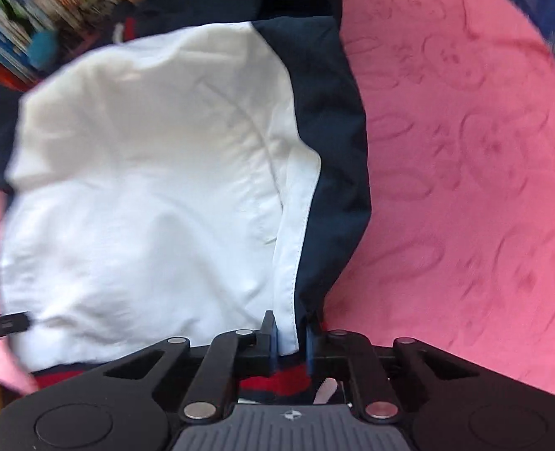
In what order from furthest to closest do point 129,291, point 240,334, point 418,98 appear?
point 418,98
point 129,291
point 240,334

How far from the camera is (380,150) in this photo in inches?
8.64

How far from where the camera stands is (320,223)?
0.127 metres

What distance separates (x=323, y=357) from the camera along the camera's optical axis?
8.2cm

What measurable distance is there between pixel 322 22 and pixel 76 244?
0.186 m

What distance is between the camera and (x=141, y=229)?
0.514 ft

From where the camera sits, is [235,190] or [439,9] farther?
[439,9]

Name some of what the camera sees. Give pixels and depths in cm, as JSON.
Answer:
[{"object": "jacket", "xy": [153, 189], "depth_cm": 16.4}]

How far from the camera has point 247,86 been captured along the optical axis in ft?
0.509

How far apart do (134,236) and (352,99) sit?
0.134 metres

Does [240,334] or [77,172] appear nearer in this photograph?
[240,334]

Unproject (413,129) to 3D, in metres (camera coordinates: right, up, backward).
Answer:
(0.107, 0.077, -0.215)

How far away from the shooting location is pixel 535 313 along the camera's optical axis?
0.515ft

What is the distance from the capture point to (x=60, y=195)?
0.162 metres

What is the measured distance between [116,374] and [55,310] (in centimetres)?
12.3

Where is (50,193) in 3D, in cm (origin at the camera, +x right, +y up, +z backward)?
(-15.3, 2.3, -16.1)

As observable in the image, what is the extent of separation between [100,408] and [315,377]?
0.062m

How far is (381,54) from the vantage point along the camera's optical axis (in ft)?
0.776
